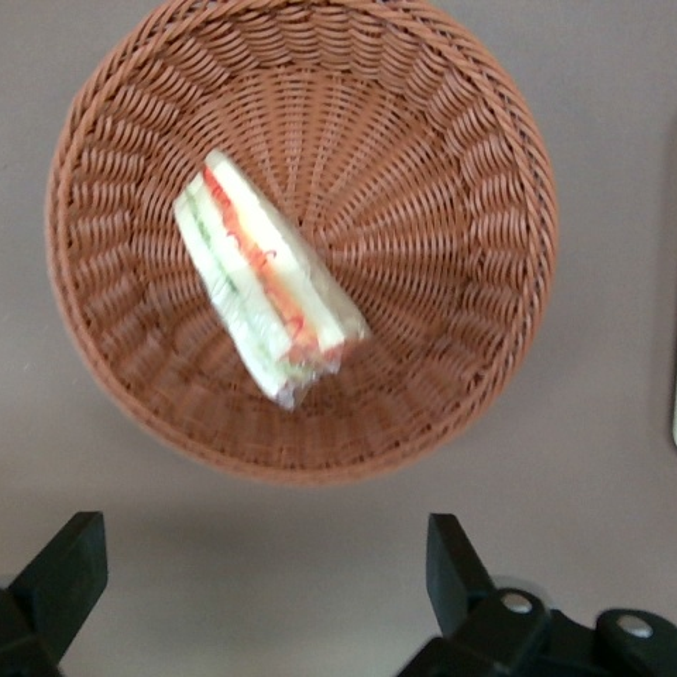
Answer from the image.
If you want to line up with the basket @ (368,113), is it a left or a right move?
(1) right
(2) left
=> 1
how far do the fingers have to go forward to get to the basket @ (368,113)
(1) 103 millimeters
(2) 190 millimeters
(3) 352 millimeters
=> 2
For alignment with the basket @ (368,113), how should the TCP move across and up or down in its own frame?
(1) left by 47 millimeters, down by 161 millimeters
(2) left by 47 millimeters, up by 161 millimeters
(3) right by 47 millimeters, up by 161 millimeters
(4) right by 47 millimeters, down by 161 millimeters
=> 3
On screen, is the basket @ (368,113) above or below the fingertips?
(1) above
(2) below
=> 1
